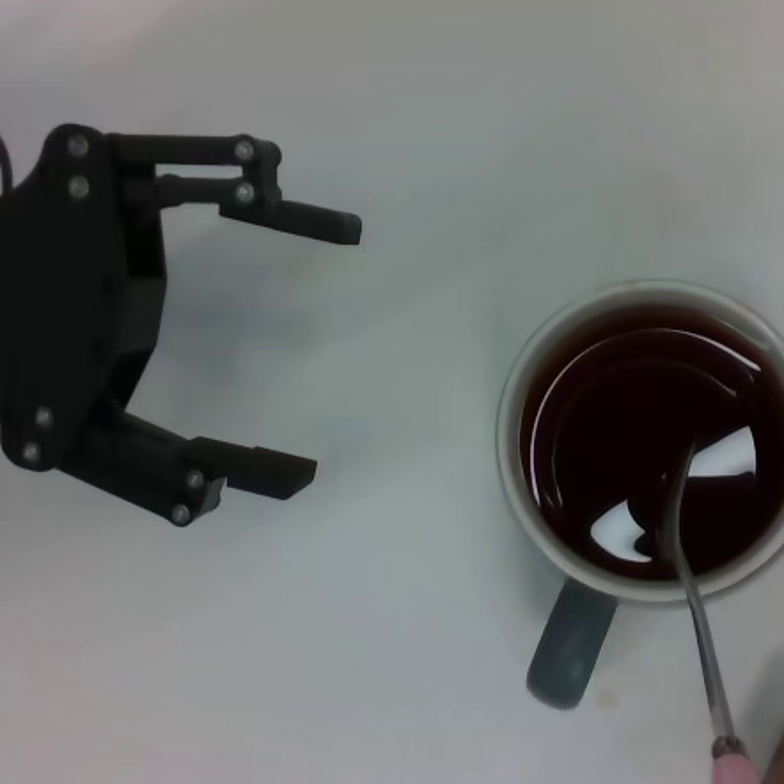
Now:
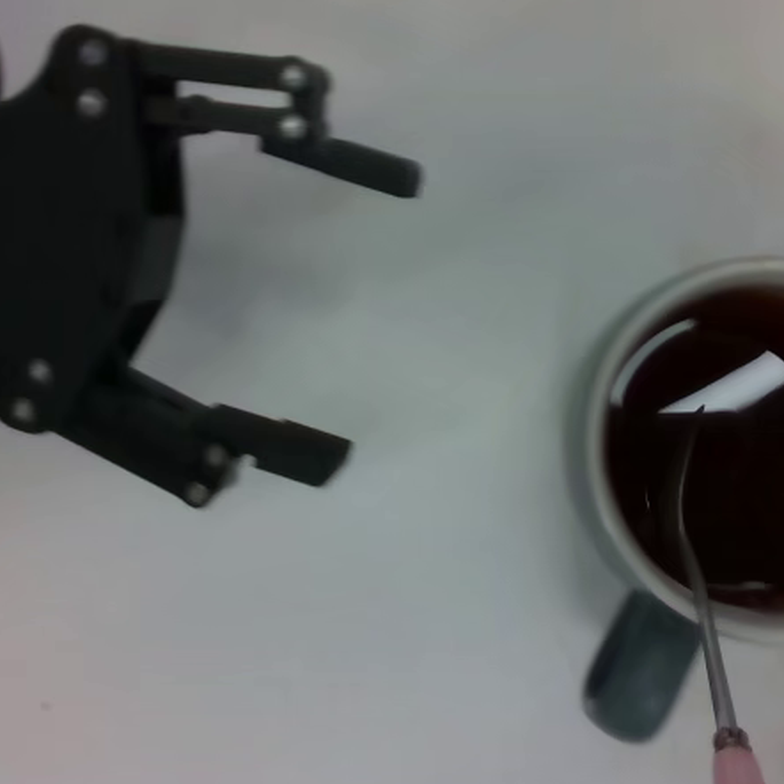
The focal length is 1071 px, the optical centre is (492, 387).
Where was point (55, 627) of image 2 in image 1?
[77, 650]
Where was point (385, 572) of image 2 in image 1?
[363, 582]
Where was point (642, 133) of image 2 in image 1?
[564, 182]
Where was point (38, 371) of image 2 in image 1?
[41, 417]
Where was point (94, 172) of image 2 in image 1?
[82, 246]
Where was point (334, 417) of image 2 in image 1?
[310, 445]
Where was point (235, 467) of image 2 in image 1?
[213, 489]
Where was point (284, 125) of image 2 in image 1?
[238, 192]
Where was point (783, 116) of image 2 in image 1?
[684, 158]
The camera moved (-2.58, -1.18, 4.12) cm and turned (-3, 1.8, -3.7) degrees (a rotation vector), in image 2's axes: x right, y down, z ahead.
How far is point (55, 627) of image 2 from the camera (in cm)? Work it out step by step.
Same point in image 1: (77, 650)
Lens distortion: small
With the camera's turn undone = (77, 650) rotated by (3, -1.8, 3.7) degrees = (28, 566)
Disparity in y = 566 - 627 = -61 px
Pixels from centre = 566 - 387 = 179 px
Depth = (focal length * move down - pixels from centre * move ahead) / disparity = (1071 * (-1.18) - 179 * 4.12) / (-61) = (-1263.78 - 737.48) / (-61) = -2001.26 / (-61) = 32.8 cm
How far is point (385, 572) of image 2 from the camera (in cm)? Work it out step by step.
Same point in image 1: (363, 582)
Lens distortion: small
With the camera's turn undone = (363, 582) rotated by (3, -1.8, 3.7) degrees = (319, 516)
Disparity in x = 319 - 385 = -66 px
Pixels from centre = 319 - 492 = -173 px
Depth = (focal length * move right - pixels from centre * move ahead) / disparity = (1071 * (-2.58) - (-173) * 4.12) / (-66) = (-2763.18 - (-712.76)) / (-66) = -2050.42 / (-66) = 31.1 cm
